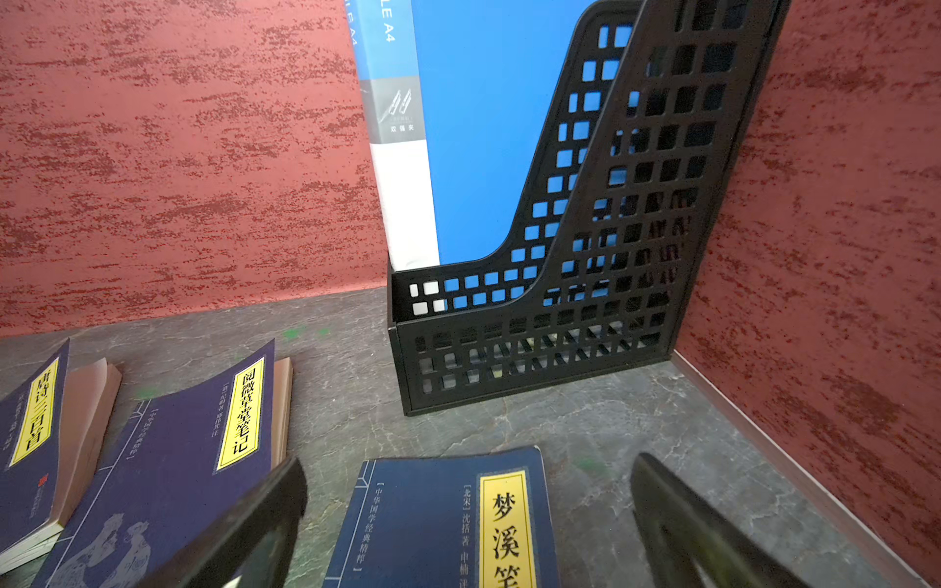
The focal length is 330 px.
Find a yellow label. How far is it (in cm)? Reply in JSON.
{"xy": [507, 564], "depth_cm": 18.0}
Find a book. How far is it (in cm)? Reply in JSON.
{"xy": [449, 521], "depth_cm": 20.5}
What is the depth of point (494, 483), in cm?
22.0
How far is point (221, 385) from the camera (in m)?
0.307
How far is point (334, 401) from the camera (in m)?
0.308
